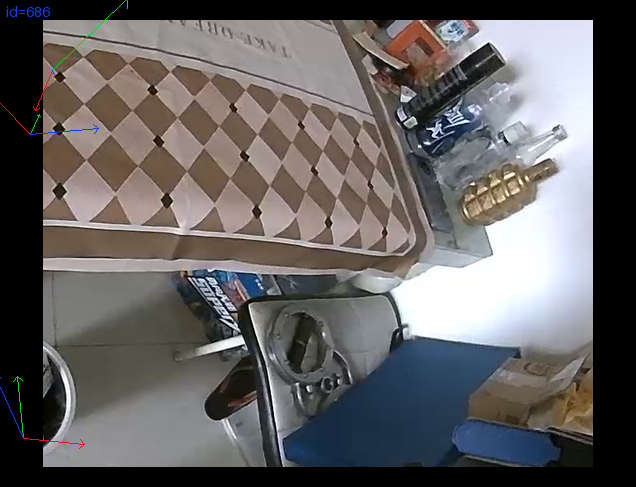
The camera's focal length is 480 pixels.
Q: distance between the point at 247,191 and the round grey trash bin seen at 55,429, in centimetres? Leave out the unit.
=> 57.5
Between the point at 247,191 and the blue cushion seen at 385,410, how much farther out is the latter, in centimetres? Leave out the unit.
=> 24.0
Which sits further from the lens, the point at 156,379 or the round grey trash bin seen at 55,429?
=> point at 156,379
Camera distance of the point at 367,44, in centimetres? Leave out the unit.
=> 102.9
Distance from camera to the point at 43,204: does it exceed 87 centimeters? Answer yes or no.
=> no
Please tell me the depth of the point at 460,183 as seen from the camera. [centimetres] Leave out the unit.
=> 98.1
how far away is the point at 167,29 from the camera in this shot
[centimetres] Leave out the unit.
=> 65.0
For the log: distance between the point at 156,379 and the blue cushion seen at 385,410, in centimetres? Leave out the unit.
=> 63.0
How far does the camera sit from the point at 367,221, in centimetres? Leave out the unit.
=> 75.4
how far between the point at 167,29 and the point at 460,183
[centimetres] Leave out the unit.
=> 63.9
